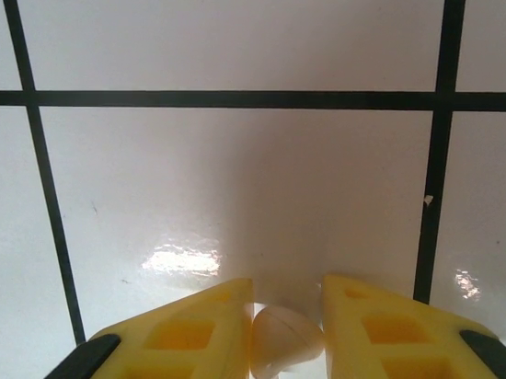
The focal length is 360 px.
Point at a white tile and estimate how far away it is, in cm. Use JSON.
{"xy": [242, 186], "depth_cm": 8.9}
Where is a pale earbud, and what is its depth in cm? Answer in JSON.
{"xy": [283, 342], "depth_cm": 9.1}
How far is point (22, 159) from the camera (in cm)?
9.8
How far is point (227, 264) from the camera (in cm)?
9.6
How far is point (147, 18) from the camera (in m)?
0.08
